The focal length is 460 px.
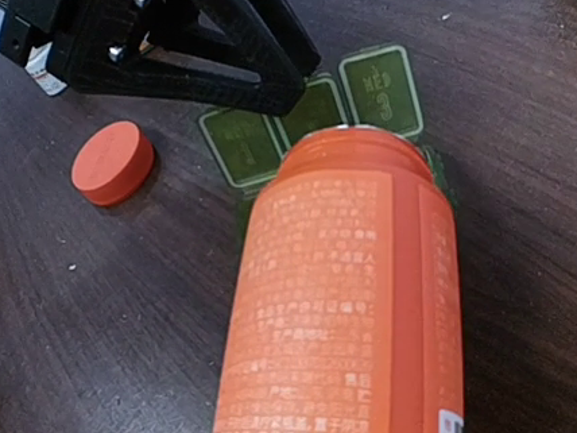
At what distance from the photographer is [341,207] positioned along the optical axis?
9.0 centimetres

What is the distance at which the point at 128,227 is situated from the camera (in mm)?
244

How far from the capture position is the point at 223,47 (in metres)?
0.19

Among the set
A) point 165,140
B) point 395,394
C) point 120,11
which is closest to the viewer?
point 395,394

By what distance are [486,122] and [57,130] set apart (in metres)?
0.31

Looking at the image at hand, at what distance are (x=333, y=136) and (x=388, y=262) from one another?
0.04 m

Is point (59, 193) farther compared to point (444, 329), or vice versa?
point (59, 193)

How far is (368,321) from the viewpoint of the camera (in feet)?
0.25

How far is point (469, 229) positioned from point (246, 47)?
4.43 inches

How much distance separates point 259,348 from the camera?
3.12 inches

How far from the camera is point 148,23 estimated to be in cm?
14.2

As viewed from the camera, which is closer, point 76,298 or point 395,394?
point 395,394

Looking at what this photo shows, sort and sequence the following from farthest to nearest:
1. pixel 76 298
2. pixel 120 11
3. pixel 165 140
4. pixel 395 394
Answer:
1. pixel 165 140
2. pixel 76 298
3. pixel 120 11
4. pixel 395 394

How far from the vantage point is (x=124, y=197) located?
0.26 metres

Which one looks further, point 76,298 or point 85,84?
point 76,298

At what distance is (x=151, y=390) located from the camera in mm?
186

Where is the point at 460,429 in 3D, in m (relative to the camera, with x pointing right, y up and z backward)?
(0.032, -0.040, -0.074)

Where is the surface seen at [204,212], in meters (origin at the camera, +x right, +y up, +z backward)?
(-0.043, 0.002, -0.230)

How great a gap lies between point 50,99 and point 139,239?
0.23m

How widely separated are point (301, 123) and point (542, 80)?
0.13 metres

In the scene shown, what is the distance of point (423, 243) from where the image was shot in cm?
8.8

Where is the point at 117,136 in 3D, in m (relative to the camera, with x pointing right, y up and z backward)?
(-0.103, 0.048, -0.262)

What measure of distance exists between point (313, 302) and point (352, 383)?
0.053 ft
